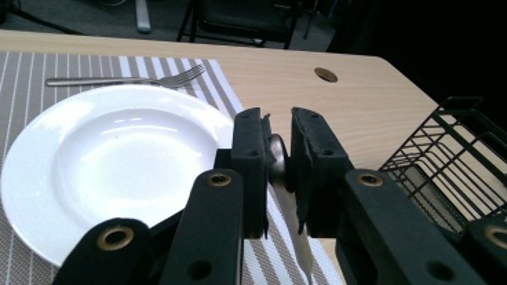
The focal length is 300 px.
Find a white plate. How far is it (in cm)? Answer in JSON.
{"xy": [109, 157], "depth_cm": 29.5}
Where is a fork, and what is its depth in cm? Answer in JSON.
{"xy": [175, 81], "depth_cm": 41.8}
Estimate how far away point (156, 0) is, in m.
2.10
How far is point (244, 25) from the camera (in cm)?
118.8
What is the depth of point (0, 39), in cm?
38.2
